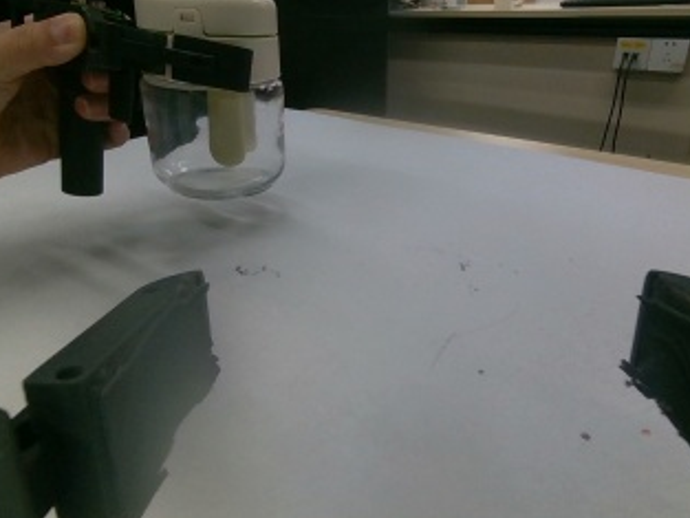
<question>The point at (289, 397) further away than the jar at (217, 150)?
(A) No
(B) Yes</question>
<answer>(A) No</answer>
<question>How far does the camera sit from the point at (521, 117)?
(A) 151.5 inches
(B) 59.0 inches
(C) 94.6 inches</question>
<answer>(B) 59.0 inches</answer>
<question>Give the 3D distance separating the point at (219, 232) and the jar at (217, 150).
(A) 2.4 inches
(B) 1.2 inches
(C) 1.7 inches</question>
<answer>(A) 2.4 inches</answer>
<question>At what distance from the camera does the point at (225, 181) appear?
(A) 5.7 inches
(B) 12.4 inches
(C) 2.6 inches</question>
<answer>(B) 12.4 inches</answer>
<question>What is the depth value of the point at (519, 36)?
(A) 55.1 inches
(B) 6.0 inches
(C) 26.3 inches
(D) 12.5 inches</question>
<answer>(A) 55.1 inches</answer>
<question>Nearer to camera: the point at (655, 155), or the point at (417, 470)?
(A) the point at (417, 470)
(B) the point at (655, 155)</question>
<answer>(A) the point at (417, 470)</answer>
